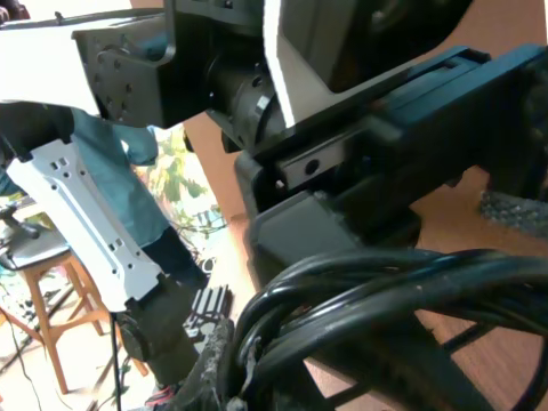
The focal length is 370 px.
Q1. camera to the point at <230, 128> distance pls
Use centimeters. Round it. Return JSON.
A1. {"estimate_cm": 18}

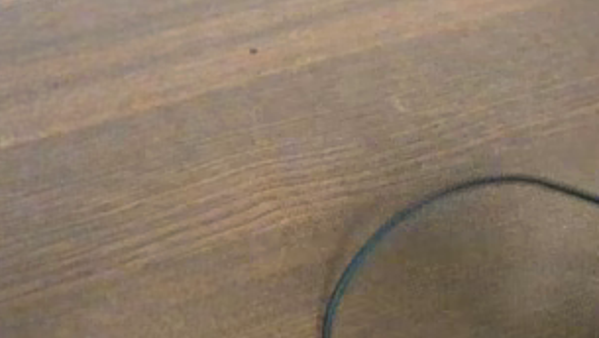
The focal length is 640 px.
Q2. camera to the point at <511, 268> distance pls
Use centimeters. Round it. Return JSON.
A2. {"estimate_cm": 34}

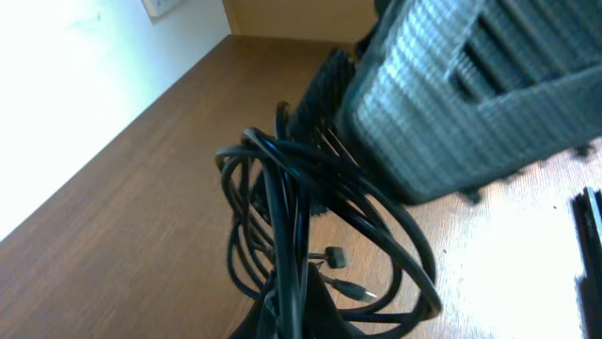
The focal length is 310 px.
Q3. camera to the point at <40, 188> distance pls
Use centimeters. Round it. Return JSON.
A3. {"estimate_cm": 48}

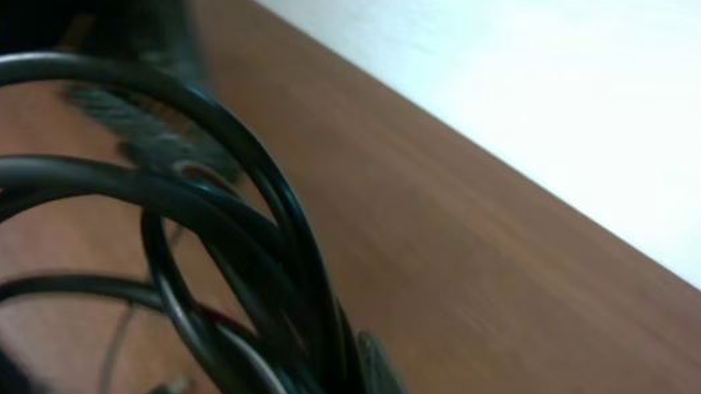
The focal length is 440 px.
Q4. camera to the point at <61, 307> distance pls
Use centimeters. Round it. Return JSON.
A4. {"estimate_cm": 35}

